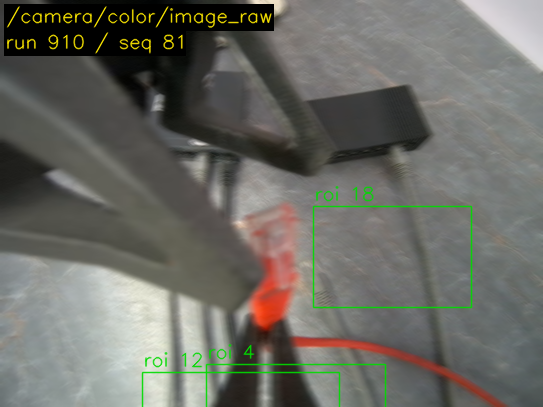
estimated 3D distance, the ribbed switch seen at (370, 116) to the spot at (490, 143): 153 mm
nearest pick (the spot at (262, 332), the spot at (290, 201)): The spot at (262, 332)
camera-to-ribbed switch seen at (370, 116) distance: 253 mm
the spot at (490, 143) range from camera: 278 mm
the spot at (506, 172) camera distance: 267 mm
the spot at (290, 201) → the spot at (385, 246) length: 105 mm
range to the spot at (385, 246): 239 mm
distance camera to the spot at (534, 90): 302 mm
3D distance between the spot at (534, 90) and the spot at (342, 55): 245 mm
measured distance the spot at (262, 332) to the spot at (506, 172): 333 mm
